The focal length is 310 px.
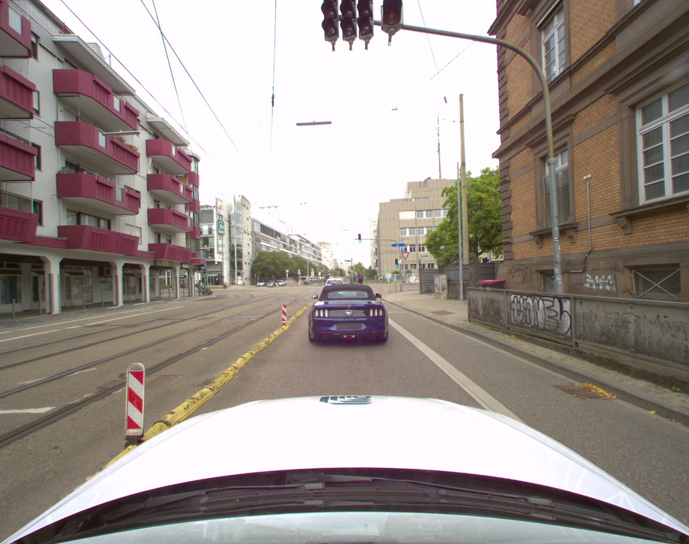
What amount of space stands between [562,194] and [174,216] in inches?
1043

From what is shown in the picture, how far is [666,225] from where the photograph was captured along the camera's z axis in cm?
655

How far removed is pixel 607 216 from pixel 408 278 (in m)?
61.5

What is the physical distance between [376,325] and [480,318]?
12.4 feet

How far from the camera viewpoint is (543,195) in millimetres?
10337

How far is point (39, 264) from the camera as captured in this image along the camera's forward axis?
1963cm

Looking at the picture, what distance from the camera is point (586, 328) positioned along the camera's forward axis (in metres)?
5.14

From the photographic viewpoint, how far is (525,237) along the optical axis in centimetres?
1118

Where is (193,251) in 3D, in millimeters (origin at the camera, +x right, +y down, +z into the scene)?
(-15474, -2103, 32139)

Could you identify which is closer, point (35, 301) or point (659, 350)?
point (659, 350)

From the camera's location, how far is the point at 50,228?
16281mm

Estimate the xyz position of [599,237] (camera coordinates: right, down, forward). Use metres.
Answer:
(6.53, -0.87, 8.13)

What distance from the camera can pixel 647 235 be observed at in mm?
6941

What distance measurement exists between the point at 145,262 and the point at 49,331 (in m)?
15.0

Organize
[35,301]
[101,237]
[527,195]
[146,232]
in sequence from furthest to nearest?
[146,232] → [35,301] → [101,237] → [527,195]

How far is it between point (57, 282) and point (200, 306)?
23.4 feet

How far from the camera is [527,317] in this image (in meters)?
6.67

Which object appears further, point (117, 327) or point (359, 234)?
point (359, 234)

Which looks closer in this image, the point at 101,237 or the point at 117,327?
the point at 117,327

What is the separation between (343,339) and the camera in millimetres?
6804

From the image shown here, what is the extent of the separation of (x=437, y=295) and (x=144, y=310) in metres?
17.6

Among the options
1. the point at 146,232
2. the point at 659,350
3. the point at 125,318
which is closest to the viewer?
the point at 659,350

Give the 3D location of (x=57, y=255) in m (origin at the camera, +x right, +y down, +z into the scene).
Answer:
(-15.31, -0.84, 16.67)
